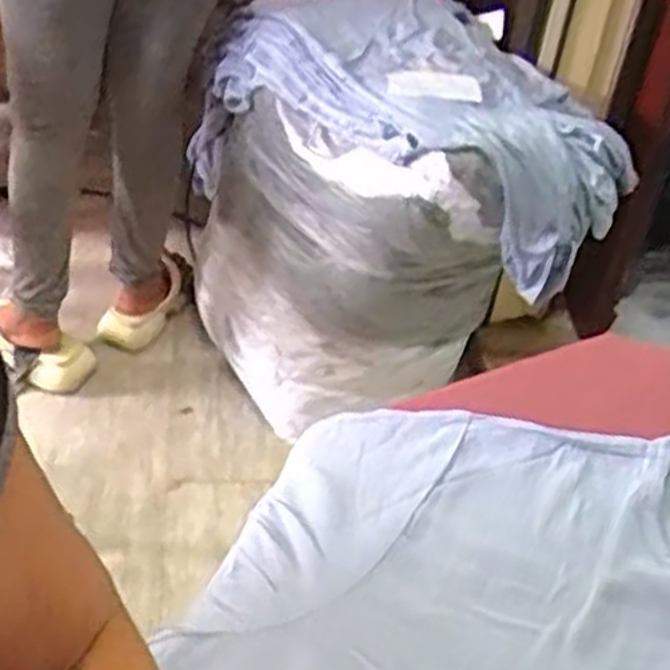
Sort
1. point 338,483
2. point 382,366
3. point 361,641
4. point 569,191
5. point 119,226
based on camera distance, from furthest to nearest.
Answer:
point 119,226, point 382,366, point 569,191, point 338,483, point 361,641

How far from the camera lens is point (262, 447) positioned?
5.557 ft

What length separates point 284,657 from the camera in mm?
437

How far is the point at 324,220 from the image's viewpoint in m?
1.512

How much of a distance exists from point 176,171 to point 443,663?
4.769 feet

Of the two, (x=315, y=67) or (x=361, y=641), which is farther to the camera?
(x=315, y=67)

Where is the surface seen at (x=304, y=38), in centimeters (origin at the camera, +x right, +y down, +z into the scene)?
(-4.4, -43.3, 141.2)

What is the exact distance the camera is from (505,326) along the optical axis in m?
1.934

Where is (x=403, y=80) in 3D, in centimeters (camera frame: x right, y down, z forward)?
(10.2, -37.7, 143.9)

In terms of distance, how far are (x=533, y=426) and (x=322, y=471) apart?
0.128 meters

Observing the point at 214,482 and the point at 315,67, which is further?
the point at 214,482

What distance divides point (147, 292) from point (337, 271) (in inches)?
15.70

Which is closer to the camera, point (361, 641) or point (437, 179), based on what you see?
point (361, 641)

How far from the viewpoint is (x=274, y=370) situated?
5.549ft

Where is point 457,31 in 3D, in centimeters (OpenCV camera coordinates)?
(18.6, -46.3, 148.1)

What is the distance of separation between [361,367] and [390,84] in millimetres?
450

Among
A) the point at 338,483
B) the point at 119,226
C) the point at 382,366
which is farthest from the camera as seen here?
the point at 119,226

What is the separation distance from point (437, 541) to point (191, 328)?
1409mm

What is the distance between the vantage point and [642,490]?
1.768 ft

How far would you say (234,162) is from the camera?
66.40 inches

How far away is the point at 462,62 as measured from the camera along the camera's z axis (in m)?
1.498

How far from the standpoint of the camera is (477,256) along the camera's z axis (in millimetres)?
1534

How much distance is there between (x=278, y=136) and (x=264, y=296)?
11.22 inches
